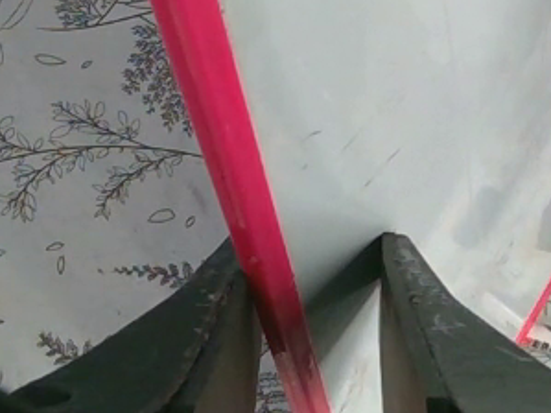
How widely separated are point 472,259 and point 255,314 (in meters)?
0.09

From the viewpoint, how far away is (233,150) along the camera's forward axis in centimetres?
9.8

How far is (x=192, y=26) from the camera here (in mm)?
84

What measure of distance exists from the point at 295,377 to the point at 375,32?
0.06 metres

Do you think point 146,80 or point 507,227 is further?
point 146,80

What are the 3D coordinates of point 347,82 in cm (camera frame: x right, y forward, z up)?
(1.1, 11.4, 1.8)

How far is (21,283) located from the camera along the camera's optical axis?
9.02 inches

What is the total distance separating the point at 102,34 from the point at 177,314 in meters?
0.17

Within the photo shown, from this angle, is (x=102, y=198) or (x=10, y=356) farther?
(x=102, y=198)

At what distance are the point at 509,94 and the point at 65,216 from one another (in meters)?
0.14

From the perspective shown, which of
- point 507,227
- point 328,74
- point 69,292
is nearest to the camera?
point 328,74

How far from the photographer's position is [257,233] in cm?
10.9

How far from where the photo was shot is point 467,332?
0.10m

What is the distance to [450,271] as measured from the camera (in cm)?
18.5

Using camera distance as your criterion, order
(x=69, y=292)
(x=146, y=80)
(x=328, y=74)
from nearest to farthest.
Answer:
1. (x=328, y=74)
2. (x=69, y=292)
3. (x=146, y=80)

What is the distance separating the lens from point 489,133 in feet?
0.56

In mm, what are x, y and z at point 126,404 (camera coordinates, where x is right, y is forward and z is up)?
(-13, 73, -17)

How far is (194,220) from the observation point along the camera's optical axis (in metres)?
0.26

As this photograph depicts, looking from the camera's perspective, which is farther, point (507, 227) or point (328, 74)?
point (507, 227)

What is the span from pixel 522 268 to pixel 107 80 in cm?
14.3

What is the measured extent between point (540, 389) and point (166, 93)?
20.3 cm

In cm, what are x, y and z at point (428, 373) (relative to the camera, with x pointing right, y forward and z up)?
(1.6, 8.3, -1.7)

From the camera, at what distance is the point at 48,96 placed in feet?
0.80
